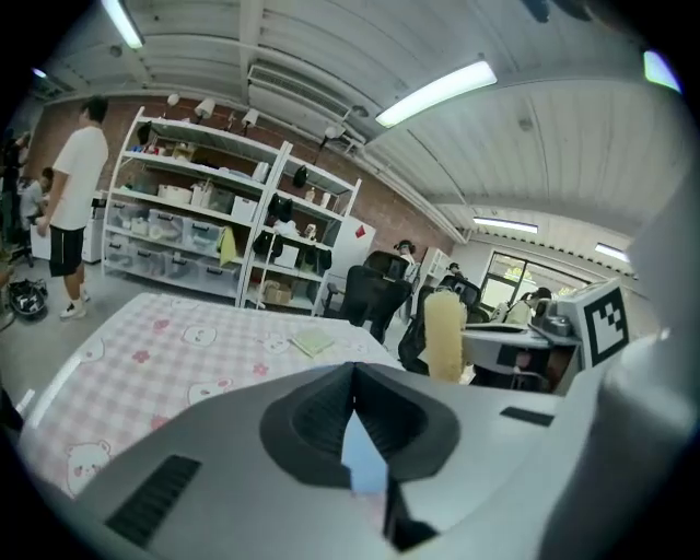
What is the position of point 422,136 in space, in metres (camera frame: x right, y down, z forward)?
(0.953, -1.901, 1.638)

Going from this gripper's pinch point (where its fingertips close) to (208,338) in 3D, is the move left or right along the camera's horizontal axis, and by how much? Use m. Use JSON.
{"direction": "left", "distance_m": 0.332}

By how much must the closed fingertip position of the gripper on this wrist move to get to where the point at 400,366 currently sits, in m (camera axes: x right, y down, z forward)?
(0.158, 0.223, 0.378)

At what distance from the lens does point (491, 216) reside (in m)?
2.657

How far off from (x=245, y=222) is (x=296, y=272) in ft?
2.749

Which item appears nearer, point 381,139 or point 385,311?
point 385,311

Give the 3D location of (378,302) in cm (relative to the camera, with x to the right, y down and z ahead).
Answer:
(21.2, 15.1, 118.0)

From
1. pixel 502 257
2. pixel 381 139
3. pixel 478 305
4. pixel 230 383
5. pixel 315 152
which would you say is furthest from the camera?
pixel 502 257

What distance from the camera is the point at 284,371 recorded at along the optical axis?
12.63 inches

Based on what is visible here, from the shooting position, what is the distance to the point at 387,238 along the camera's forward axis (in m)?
3.189

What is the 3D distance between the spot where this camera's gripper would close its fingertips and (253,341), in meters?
0.370

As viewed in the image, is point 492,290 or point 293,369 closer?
point 293,369

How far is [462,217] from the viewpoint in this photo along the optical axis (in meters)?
3.426

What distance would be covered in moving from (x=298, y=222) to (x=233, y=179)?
1.063m

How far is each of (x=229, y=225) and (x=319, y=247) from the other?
1.176m

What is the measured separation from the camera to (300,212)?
7.439 feet

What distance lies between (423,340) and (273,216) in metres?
1.862

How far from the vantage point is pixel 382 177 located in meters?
2.538

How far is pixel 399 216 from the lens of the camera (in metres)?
3.150

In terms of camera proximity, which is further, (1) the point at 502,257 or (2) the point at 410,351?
(1) the point at 502,257

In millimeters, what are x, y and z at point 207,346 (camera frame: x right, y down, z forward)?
(-310, 141, 281)

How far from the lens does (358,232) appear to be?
2216 millimetres

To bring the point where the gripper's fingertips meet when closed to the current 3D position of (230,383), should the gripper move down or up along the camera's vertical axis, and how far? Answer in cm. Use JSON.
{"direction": "down", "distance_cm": 13.1}

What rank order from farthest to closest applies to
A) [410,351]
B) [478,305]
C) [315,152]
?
[315,152]
[410,351]
[478,305]

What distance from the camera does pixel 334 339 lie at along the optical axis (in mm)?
516

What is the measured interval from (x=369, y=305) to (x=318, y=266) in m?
1.202

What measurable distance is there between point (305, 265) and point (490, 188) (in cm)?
310.6
